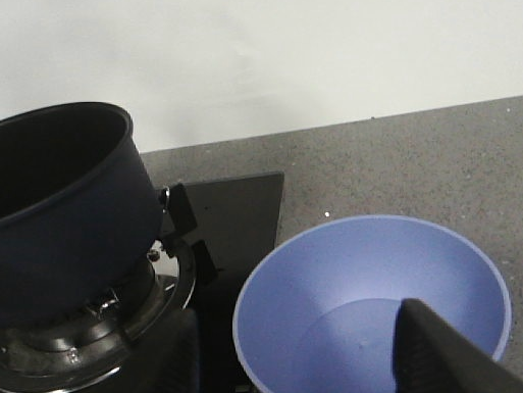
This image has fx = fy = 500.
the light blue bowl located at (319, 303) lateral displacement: right by 0.7 inches
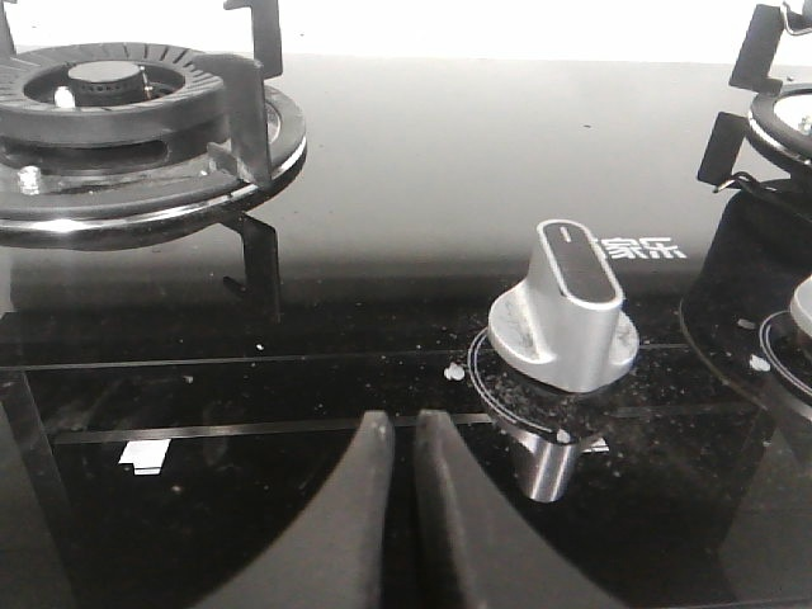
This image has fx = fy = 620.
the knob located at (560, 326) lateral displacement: right by 1.6 inches
